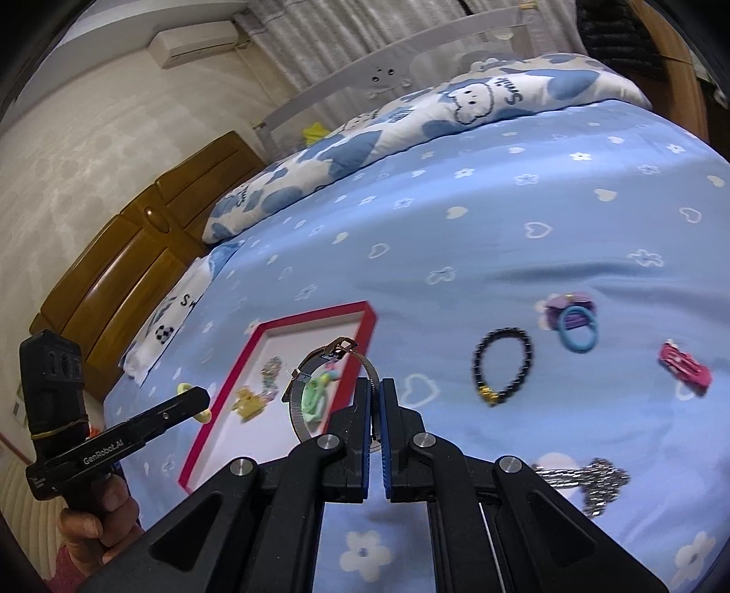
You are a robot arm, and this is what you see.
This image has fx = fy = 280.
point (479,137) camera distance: 24.4 in
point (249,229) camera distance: 45.1 in
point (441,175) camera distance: 21.2 in
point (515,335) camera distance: 9.0 in
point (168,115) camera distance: 43.3 in
